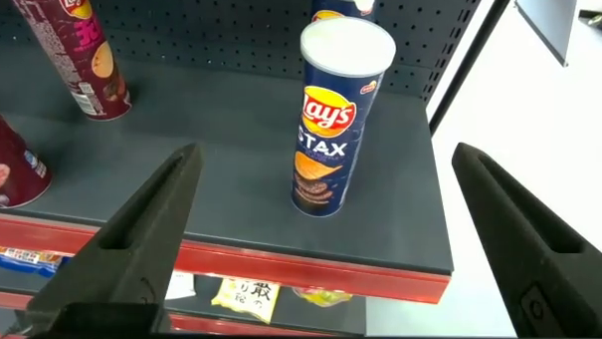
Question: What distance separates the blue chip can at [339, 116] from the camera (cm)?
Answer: 24.3 cm.

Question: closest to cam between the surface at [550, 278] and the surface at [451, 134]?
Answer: The surface at [550, 278].

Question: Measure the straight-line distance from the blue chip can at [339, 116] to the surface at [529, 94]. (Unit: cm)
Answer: 243.9 cm.

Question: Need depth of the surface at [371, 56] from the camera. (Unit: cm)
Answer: 22.3 cm.

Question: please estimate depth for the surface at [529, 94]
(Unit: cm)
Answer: 213.1 cm.

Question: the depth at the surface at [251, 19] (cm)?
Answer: 46.5 cm.

